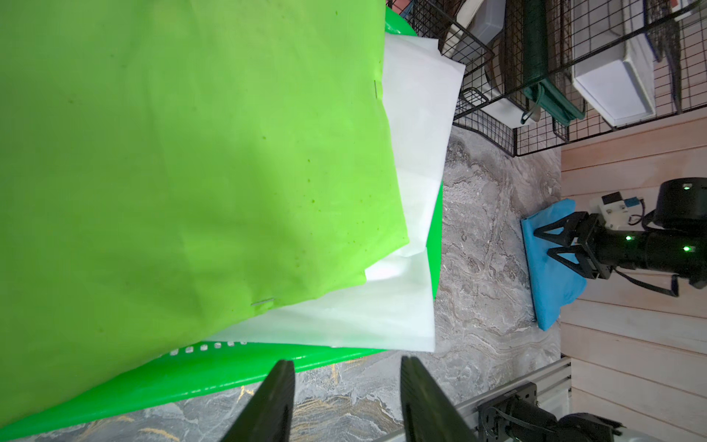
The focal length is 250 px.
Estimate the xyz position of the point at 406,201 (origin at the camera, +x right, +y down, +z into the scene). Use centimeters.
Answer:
(4.5, -1.6, 19.2)

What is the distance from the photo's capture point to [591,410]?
576 mm

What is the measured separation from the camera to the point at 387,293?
18.3 centimetres

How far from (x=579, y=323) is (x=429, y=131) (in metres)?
0.72

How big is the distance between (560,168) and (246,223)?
773mm

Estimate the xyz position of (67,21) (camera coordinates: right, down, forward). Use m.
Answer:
(-0.106, -0.071, 0.093)

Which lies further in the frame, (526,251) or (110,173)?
(526,251)

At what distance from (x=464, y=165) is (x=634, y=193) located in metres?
0.46

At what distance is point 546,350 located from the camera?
0.54 metres

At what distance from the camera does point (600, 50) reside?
25.7 cm

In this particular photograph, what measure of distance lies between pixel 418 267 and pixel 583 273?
45.3 cm

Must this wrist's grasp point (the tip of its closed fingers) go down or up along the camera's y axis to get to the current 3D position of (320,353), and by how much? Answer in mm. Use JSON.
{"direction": "down", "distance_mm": 30}

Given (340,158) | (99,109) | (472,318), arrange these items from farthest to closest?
(472,318) > (340,158) > (99,109)

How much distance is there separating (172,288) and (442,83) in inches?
9.06

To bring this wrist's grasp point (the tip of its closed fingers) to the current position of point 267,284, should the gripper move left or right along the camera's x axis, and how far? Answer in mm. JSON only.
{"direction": "left", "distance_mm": 43}

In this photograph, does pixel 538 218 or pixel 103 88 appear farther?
pixel 538 218

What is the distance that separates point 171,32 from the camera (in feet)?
0.35

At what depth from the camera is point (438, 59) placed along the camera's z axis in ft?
0.68

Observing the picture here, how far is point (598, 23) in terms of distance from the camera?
26.6cm

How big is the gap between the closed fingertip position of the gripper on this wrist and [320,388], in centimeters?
20.7

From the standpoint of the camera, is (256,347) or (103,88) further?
(256,347)

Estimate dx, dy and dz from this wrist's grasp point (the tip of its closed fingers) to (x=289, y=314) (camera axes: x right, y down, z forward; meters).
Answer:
(-0.037, 0.002, 0.057)

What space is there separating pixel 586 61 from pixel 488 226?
24.1cm

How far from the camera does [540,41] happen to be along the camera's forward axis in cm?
30.6

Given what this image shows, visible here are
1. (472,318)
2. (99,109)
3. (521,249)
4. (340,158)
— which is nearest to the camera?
(99,109)

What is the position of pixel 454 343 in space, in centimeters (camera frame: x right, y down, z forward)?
(16.3, 17.4, 38.1)

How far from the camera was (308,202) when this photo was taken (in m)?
0.14
